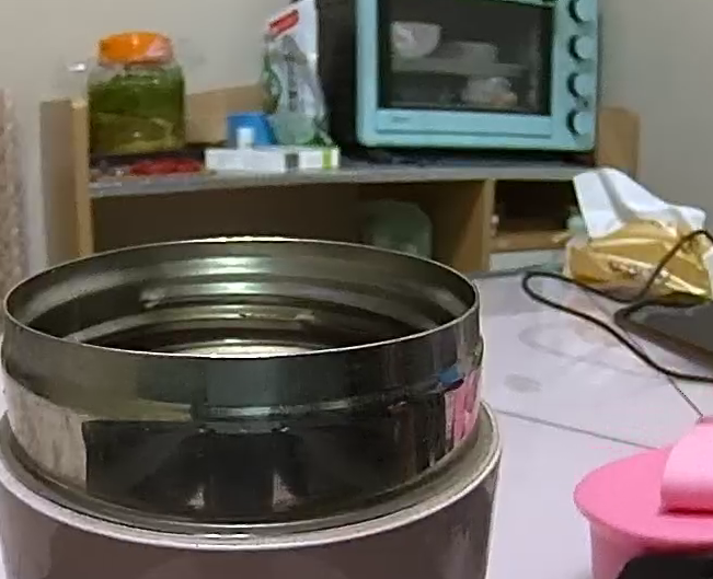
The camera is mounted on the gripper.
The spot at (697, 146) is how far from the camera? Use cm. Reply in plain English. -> Close to 118.8cm.
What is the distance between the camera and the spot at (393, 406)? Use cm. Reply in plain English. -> About 9.7cm.
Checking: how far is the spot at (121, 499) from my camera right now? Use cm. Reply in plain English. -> That's 9.2cm.
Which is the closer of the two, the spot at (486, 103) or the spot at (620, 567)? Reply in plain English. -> The spot at (620, 567) sits closer.
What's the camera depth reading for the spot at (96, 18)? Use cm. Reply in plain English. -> Maybe 124.9cm.
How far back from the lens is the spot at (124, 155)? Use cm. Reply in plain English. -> Looks like 112.9cm.
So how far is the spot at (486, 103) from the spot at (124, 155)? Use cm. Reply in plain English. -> roughly 57.6cm
